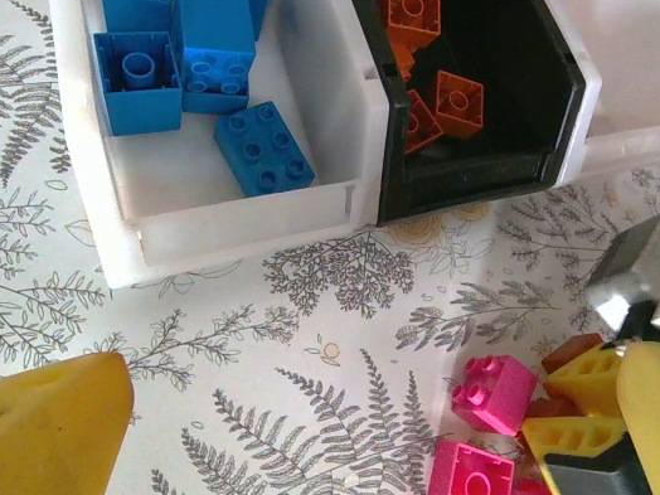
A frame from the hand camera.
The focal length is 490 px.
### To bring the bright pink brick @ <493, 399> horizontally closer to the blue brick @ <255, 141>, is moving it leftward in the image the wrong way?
No.

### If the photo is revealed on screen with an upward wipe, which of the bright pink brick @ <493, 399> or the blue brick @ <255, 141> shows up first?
The bright pink brick.

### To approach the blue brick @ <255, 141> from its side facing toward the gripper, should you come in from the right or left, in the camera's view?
Right.

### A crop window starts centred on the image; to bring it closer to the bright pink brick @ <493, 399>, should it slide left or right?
Right.

